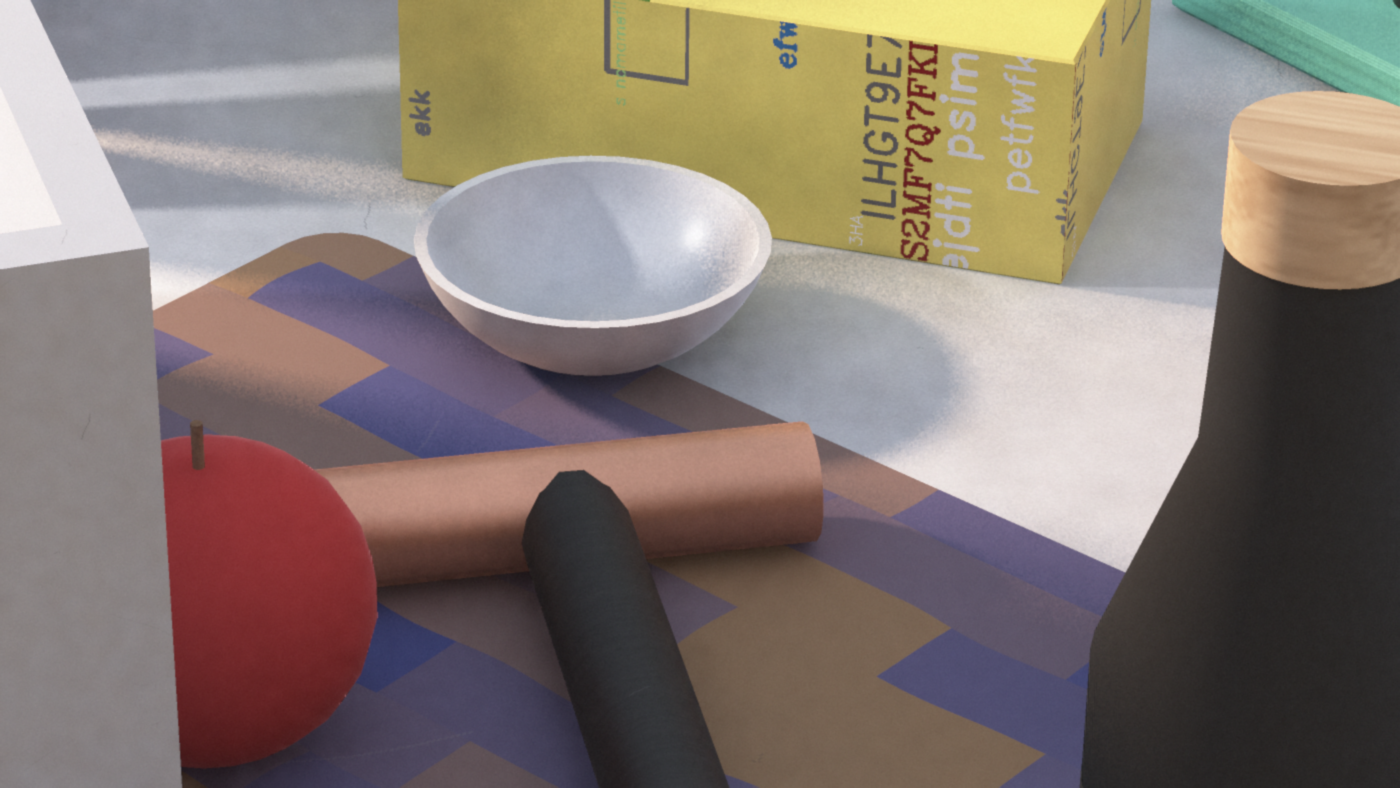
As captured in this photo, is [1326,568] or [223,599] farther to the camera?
[223,599]

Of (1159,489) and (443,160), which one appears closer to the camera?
(1159,489)

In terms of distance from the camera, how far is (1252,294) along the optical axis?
627mm

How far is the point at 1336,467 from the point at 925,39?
0.416 m

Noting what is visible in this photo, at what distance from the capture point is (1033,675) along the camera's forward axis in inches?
35.88

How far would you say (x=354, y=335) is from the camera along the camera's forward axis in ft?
3.387

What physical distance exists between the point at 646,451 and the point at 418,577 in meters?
0.057

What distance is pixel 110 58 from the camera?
1.162m

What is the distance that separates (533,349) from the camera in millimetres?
995

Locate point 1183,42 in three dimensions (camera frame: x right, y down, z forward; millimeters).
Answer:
(133, -97, 1178)

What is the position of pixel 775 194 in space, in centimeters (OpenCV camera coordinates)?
(1.9, -5.0, 107.1)

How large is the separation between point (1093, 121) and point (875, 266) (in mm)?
65

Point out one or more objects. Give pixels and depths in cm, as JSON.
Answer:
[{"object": "bowl", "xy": [592, 260], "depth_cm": 105.3}]

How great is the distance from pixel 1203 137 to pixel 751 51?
143 mm

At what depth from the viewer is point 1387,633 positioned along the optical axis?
0.645 m

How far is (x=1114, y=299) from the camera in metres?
1.054

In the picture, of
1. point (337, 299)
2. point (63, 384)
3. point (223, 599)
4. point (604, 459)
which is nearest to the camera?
point (63, 384)

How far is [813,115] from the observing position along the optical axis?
105.7 centimetres
